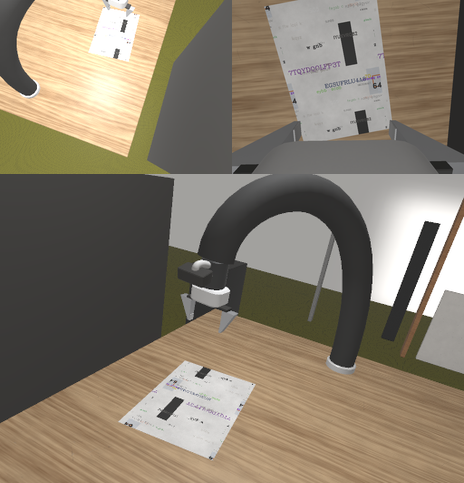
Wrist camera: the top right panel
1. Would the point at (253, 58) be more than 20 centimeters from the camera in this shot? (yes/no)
Yes.
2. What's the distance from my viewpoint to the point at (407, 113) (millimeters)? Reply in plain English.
Looking through the camera, the point at (407, 113) is about 319 millimeters away.
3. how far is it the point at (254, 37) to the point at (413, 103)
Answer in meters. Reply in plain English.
The real-world distance between the point at (254, 37) and the point at (413, 103) is approximately 0.36 meters.
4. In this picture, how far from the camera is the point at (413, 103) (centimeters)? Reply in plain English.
The estimated depth of the point at (413, 103) from the camera is 31 centimeters.
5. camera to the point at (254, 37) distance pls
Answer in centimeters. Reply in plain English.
The point at (254, 37) is at a depth of 27 centimeters.
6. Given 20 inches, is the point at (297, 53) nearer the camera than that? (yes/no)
Yes.
